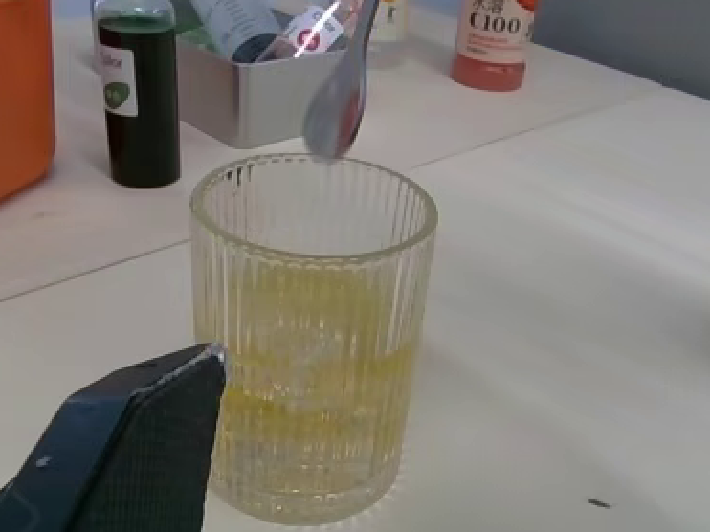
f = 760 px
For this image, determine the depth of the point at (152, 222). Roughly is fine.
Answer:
392 mm
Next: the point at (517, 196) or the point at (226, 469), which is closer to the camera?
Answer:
the point at (226, 469)
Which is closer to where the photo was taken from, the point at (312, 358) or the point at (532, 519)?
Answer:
the point at (312, 358)
